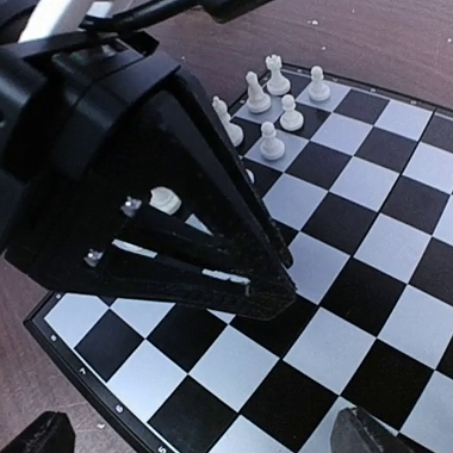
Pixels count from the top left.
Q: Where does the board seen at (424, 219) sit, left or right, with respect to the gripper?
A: Right, I think.
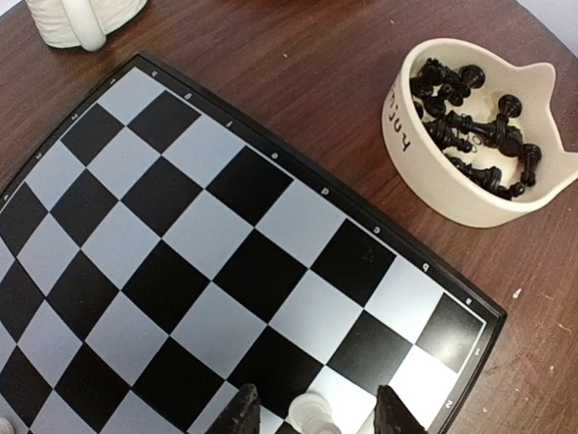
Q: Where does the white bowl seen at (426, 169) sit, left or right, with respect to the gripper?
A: Right, I think.
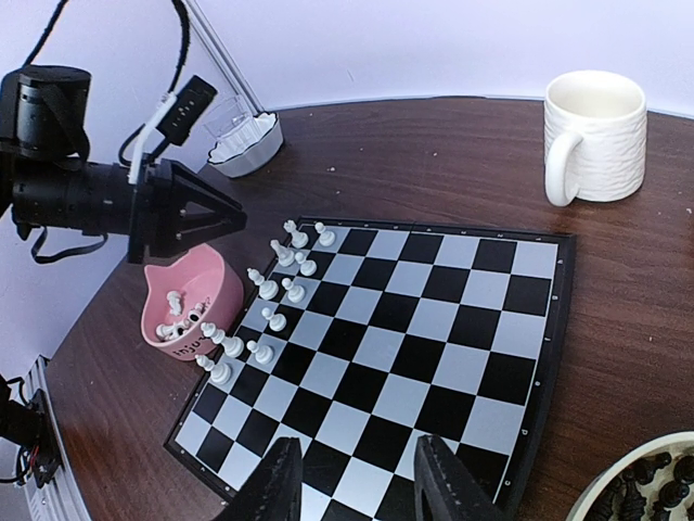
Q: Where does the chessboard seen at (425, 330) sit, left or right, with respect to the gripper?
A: Right, I think.
